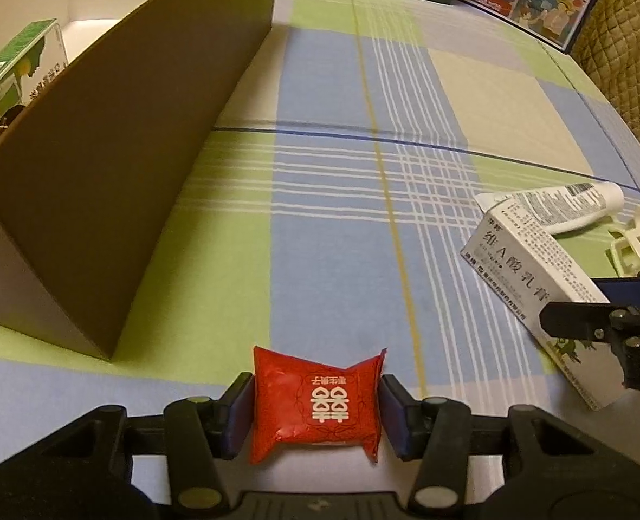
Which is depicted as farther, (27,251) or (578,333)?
(578,333)

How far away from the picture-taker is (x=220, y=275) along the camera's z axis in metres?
0.189

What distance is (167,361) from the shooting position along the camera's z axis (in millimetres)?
161

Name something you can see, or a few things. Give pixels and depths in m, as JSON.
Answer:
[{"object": "brown box", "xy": [101, 168], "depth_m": 0.119}, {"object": "red candy packet", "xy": [318, 410], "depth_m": 0.132}, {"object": "green carton", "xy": [12, 79], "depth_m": 0.196}]

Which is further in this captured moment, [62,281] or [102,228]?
[102,228]

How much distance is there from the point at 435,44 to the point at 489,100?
102 mm

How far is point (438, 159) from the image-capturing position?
0.867ft

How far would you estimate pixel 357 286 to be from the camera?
0.197 metres

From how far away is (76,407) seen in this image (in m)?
0.140

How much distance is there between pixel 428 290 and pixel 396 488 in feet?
0.329

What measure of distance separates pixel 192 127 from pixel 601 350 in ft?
0.794

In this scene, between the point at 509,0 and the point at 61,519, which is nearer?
the point at 61,519

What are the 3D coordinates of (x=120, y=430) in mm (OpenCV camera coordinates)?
(-46, 39, 78)

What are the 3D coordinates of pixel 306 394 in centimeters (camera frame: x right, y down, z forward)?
(-0.5, 4.7, 13.5)

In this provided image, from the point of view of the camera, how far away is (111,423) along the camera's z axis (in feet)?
0.263

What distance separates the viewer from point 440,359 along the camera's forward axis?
181 millimetres

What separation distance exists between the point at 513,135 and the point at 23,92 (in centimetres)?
38.6

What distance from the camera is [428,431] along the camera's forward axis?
95mm
